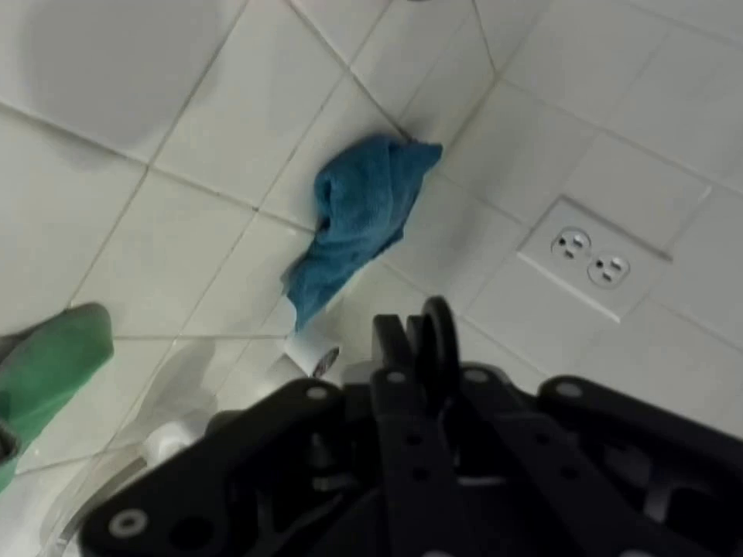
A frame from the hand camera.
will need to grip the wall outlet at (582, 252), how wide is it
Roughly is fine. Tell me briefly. Probably around 77 millimetres.
